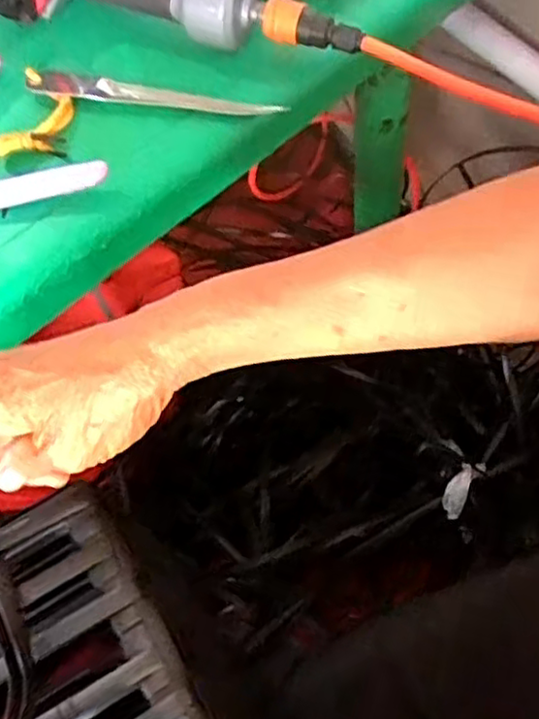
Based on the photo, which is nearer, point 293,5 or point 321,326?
point 321,326

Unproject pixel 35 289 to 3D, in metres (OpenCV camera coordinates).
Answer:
(-0.137, -0.041, 0.406)

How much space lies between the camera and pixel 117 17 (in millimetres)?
478

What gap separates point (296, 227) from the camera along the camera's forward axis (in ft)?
3.143

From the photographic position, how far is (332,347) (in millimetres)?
305

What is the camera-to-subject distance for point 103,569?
319 millimetres

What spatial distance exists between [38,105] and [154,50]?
0.288ft

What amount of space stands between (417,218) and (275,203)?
68.0 cm

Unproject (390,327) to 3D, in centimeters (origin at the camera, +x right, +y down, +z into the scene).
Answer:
(5.4, -1.4, 30.1)

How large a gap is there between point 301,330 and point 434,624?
25.2cm

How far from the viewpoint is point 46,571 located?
32.3 centimetres

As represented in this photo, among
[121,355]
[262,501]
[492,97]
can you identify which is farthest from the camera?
[262,501]

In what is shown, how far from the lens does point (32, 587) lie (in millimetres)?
319

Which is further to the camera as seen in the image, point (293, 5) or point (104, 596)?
point (293, 5)

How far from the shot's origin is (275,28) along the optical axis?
0.446 m

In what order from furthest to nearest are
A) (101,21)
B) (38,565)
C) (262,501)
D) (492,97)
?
(262,501), (101,21), (492,97), (38,565)

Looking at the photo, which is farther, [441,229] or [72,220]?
[72,220]

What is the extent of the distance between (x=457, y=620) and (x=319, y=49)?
0.385 metres

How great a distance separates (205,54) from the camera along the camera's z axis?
470mm

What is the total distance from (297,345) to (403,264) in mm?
59

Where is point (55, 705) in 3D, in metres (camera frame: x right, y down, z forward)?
(-0.089, 0.145, 0.291)

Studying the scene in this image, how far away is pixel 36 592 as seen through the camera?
31.8 cm

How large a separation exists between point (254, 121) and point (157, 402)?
8.69 inches
